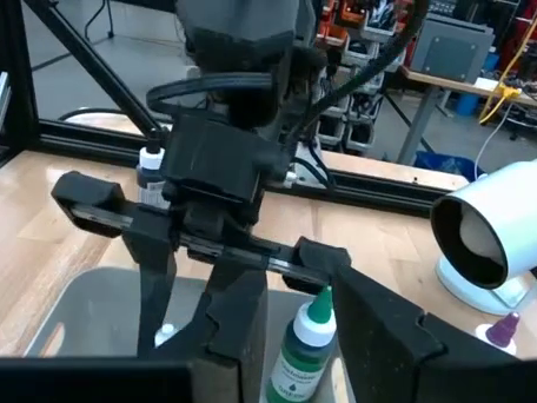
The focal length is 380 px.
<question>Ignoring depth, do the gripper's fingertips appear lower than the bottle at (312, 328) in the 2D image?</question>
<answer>no</answer>
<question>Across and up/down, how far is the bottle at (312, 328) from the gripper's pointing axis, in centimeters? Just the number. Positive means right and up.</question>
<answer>(2, -10)</answer>
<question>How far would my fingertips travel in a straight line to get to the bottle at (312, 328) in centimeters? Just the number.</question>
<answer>15</answer>
